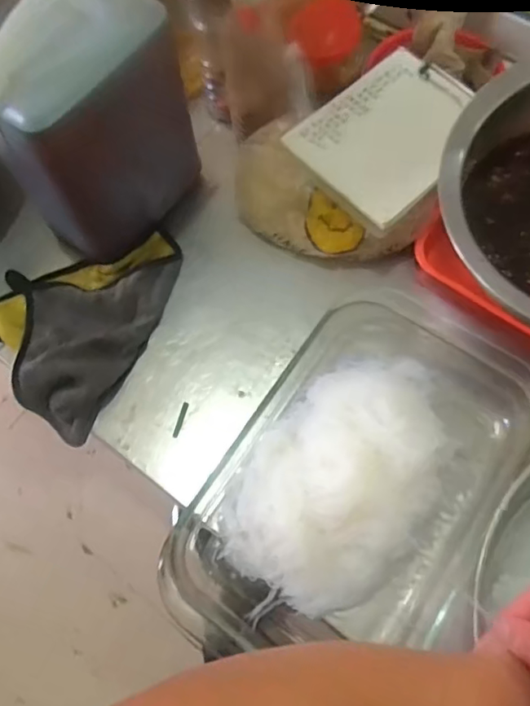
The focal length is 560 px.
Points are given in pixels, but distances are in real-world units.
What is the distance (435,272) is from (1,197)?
548 millimetres

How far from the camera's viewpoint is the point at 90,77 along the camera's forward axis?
50.4 cm

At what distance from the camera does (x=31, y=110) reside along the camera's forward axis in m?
0.482

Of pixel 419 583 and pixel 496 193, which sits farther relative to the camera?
pixel 496 193

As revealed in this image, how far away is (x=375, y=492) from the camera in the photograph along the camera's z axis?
517 mm

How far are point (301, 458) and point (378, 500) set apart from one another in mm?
81

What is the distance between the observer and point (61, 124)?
49.1 cm

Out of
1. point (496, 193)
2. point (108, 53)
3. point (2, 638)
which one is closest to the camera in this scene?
point (108, 53)

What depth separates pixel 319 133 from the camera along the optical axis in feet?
2.068

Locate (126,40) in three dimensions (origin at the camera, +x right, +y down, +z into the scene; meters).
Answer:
(-0.127, -0.288, 0.515)

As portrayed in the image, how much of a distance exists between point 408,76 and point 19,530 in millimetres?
1277

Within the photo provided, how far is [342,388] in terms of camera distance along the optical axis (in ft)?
1.855

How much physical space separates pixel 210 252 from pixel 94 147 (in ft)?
0.619

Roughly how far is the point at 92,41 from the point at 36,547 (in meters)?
1.183

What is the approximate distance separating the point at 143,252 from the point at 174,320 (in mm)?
96

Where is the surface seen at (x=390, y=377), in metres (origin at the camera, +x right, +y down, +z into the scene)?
(0.131, 0.025, 0.582)

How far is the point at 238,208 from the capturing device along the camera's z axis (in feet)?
2.222

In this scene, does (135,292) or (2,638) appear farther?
(2,638)

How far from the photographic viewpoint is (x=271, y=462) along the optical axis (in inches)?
21.60

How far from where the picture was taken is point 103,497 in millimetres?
1362

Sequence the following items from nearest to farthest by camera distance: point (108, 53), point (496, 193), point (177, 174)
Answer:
point (108, 53), point (496, 193), point (177, 174)

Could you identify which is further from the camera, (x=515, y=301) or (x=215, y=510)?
(x=215, y=510)

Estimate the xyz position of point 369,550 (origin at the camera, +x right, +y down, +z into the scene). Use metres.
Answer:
(0.096, 0.182, 0.516)
